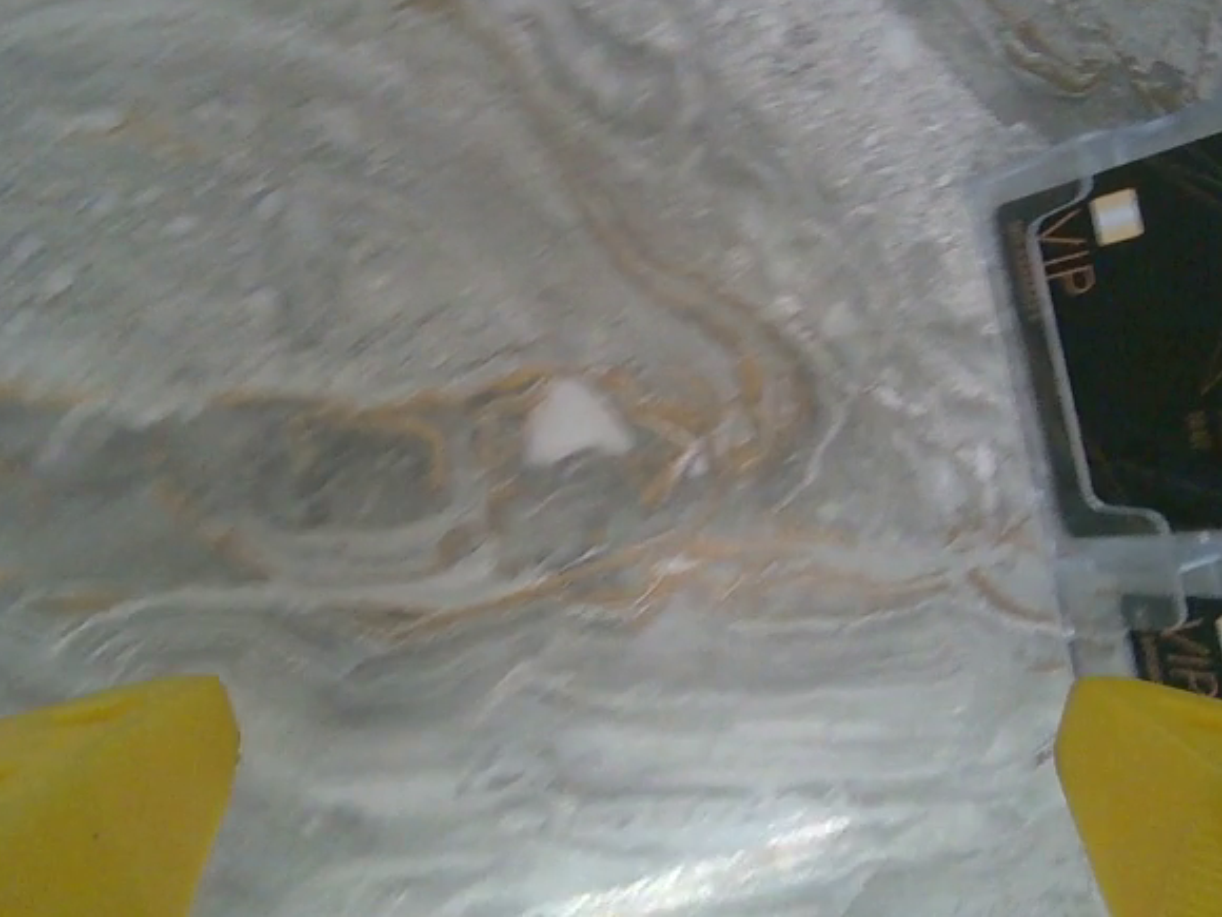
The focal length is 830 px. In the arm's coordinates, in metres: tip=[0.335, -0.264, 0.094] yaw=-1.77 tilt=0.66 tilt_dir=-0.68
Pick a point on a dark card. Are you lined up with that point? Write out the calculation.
Dark card: at (1164, 268)
Where the gripper would land if lowered straight down: (517, 635)
Offset right in the image ≈ 0.137 m
Offset up in the image ≈ 0.078 m
Image right, in the arm's axes = (cos(yaw), sin(yaw)) = (cos(-1.77), sin(-1.77)) = (-0.198, -0.980)
Image up, in the arm's axes = (-sin(yaw), cos(yaw)) = (0.980, -0.198)
Move = offset right × image right + offset up × image up = 0.137 × (-0.198, -0.980) + 0.078 × (0.980, -0.198) = (0.049, -0.150) m
Target = tip + move = (0.335, -0.264) + (0.049, -0.150) = (0.384, -0.414) m
Distance to move = √(0.049² + (-0.150)²) = 0.158 m
Lined up (within 0.02 m)? 0.158 ≥ 0.02, so no
